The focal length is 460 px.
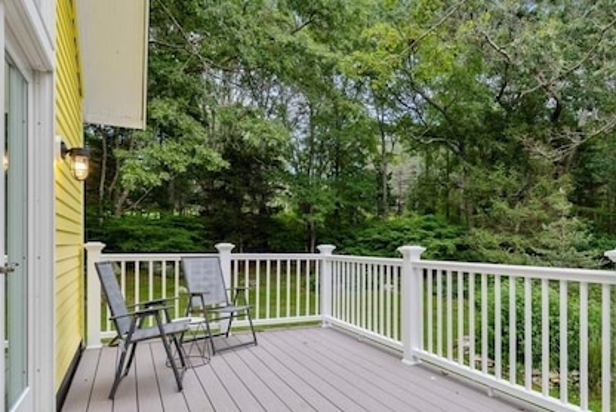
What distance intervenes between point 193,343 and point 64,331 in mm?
1467

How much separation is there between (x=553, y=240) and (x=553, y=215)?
1.26 m

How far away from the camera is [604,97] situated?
10249 millimetres

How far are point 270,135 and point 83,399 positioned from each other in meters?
7.45

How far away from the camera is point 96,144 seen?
38.5 feet

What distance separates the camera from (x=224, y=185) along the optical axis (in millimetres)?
12981

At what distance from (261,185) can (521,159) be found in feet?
23.4

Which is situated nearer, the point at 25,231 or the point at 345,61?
the point at 25,231

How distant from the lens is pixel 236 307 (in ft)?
15.5

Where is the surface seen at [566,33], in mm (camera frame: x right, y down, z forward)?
(5582, -3721, 9556)

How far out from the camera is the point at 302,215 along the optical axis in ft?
41.8

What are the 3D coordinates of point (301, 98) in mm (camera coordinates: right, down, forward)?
(-114, -2949, 13183)

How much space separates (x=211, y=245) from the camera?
12.2 meters

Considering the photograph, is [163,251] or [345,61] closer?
[345,61]

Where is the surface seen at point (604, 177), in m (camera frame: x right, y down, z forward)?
(8.15, -0.81, 11.79)

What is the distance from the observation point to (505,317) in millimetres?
5610

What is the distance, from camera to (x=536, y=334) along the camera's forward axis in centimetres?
498

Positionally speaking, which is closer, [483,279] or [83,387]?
[483,279]

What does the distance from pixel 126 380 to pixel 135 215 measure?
8.12m

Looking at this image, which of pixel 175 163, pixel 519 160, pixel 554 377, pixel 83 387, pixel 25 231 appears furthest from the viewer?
pixel 519 160

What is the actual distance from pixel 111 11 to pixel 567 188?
10.3 metres

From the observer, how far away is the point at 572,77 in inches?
433

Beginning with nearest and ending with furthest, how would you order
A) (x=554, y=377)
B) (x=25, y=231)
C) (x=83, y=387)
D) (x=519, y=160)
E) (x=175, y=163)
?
1. (x=25, y=231)
2. (x=83, y=387)
3. (x=554, y=377)
4. (x=175, y=163)
5. (x=519, y=160)
